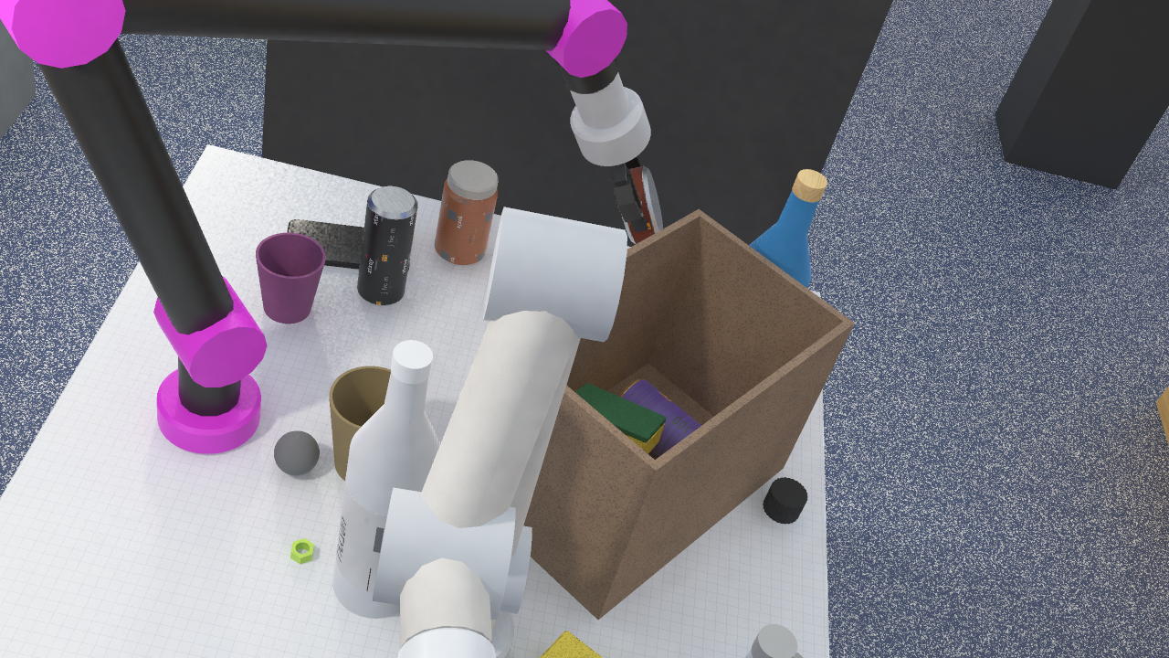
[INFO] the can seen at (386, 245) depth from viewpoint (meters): 1.4
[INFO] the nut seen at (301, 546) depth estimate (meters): 1.2
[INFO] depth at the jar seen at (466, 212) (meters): 1.4
